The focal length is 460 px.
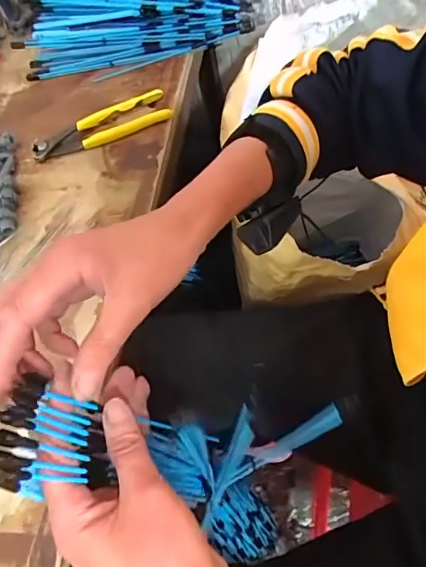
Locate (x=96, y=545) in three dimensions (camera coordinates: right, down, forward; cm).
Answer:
(-5.8, 12.9, 24.1)

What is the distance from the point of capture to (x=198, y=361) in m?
0.480

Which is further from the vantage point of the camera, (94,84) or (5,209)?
(94,84)

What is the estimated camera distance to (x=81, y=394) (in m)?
0.251

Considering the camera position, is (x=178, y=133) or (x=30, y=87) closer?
(x=178, y=133)

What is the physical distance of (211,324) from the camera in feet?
1.717

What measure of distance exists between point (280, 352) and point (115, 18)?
18.39 inches

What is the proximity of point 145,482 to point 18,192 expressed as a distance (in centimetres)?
36.8

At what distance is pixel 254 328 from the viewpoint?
0.509 meters

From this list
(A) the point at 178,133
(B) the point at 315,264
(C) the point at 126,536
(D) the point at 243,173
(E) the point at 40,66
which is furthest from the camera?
(E) the point at 40,66

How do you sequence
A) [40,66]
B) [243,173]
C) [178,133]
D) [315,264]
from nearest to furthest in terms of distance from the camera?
[243,173]
[315,264]
[178,133]
[40,66]

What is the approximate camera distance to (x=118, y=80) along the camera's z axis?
23.19 inches

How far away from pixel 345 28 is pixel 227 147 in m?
0.474

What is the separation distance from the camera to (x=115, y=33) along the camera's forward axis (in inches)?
22.80

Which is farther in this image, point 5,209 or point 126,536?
point 5,209

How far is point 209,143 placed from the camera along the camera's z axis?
0.904 metres

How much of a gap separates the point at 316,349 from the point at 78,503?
29.3 cm

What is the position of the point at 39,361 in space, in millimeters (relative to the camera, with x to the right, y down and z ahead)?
(-103, 45, 278)

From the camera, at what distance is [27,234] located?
0.484m

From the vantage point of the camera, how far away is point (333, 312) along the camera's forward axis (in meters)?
0.507

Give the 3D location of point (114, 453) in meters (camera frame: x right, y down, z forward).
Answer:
(-0.056, 0.095, 0.270)

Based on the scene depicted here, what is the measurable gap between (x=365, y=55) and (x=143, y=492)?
35.7 cm

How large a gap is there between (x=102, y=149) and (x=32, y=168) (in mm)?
86
